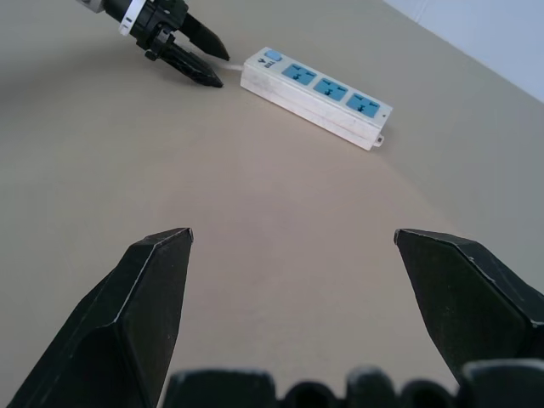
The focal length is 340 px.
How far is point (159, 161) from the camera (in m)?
0.315
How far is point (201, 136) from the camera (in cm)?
35.0
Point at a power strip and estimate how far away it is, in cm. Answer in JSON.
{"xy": [338, 108], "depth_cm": 35.7}
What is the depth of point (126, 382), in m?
0.063
